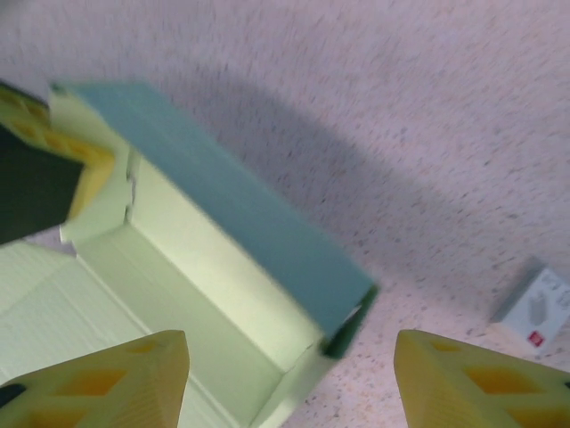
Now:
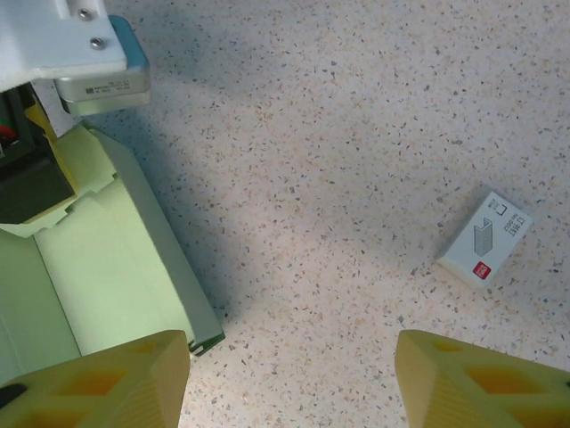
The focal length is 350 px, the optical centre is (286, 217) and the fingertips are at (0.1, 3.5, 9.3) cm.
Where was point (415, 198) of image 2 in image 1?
[472, 263]
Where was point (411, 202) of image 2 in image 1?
[469, 267]
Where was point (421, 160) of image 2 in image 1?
[479, 229]
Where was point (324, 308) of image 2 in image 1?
[385, 358]
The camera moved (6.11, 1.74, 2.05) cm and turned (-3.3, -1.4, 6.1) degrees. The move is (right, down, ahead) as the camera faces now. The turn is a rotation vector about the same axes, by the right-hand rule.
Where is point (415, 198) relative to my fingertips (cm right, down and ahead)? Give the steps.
Same point in image 1: (472, 263)
Lens distortion: small
Without the rotation = (472, 263) rotated by (3.3, 1.4, -6.1) degrees = (485, 223)
Parallax in x = 485 − 415 = 70 px
Pixels from centre = 485 − 286 = 199 px
Depth = (focal length × move right − pixels from centre × move ahead) ÷ parallax = (350 × 6.11 − 199 × 2.05) ÷ 70 = (2138.5 − 407.95) ÷ 70 = 1730.55 ÷ 70 = 24.7 cm
Right of the camera = (x − centre x) × depth ÷ focal length = (415 − 286) × 24.7 ÷ 350 = 9.1 cm
Down from the camera = (y − centre y) × depth ÷ focal length = (198 − 217) × 24.7 ÷ 350 = -1.3 cm
From the fingertips = (right, down, depth) − fingertips = (9.1, -1.3, 24.7) − (0.1, 3.5, 9.3) = (9.0, -4.8, 15.4) cm
Between the fingers? no
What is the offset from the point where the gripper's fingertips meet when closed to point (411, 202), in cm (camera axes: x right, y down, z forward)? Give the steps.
Same point in image 1: (469, 267)
Lens distortion: small
Without the rotation = (469, 267) rotated by (3.3, 1.4, -6.1) degrees = (482, 227)
Parallax in x = 482 − 411 = 71 px
Pixels from centre = 482 − 286 = 196 px
Depth = (focal length × move right − pixels from centre × move ahead) ÷ parallax = (350 × 6.11 − 196 × 2.05) ÷ 71 = (2138.5 − 401.8) ÷ 71 = 1736.7 ÷ 71 = 24.5 cm
Right of the camera = (x − centre x) × depth ÷ focal length = (411 − 286) × 24.5 ÷ 350 = 8.8 cm
Down from the camera = (y − centre y) × depth ÷ focal length = (202 − 217) × 24.5 ÷ 350 = -1.1 cm
From the fingertips = (right, down, depth) − fingertips = (8.8, -1.1, 24.5) − (0.1, 3.5, 9.3) = (8.7, -4.6, 15.2) cm
Between the fingers? no
